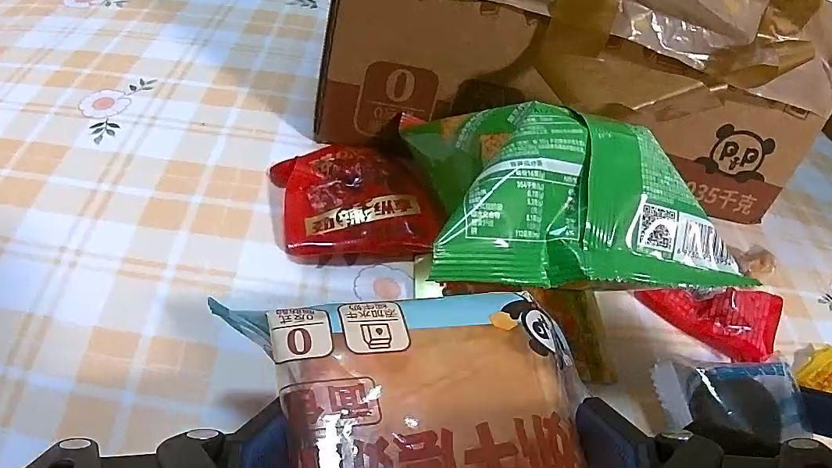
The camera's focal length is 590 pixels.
Is the measured width of the red packet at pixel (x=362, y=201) below 8.7 cm?
1) Yes
2) No

1

Looking through the camera, how would the red packet at pixel (x=362, y=201) have to move, left/right, up/down and forward/back, to end up at the orange-and-white checked cloth at pixel (x=44, y=191)?
1) right: 14.7 cm, then up: 0.6 cm, then back: 3.0 cm
2) left: 14.7 cm, then up: 0.6 cm, then back: 3.0 cm

2

In the picture, would the red packet be moved right or left to get to the green chip bag at pixel (x=552, y=198)?
1) right
2) left

1

